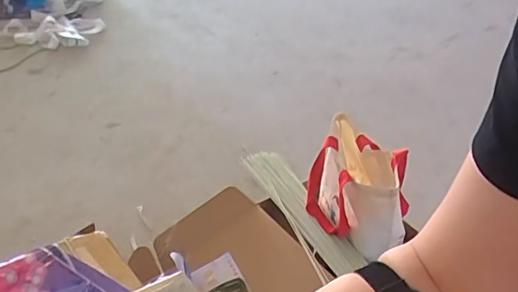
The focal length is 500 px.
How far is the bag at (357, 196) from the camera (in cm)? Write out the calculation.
Edges: (338, 113), (370, 261)
Real span ≈ 32.1 cm
Apparent span = √((370 - 338)² + (261 - 113)²) = 151 px
Distance = focal length · real span / apparent span = 500 · 32.1 / 151 = 106.3 cm
